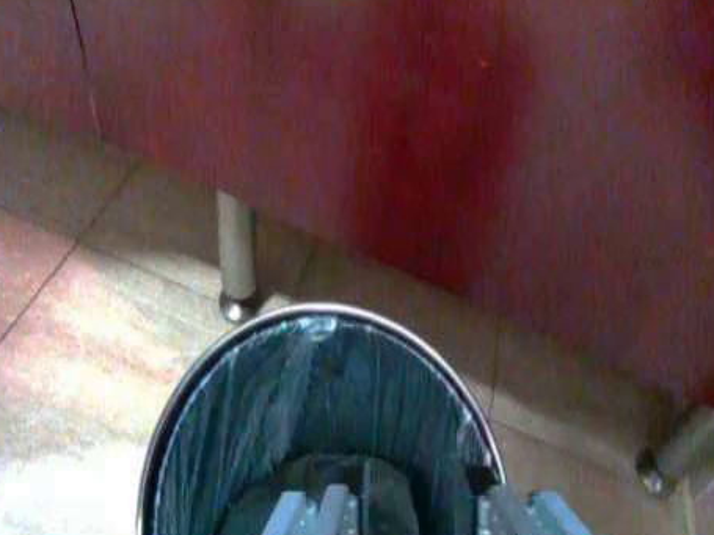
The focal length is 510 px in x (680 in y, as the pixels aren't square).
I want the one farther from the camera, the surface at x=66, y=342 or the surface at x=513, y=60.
Farther: the surface at x=66, y=342

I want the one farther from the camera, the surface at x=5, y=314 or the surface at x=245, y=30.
Farther: the surface at x=5, y=314

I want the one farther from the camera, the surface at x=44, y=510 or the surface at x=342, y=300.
Farther: the surface at x=342, y=300

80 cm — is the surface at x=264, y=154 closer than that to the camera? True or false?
True

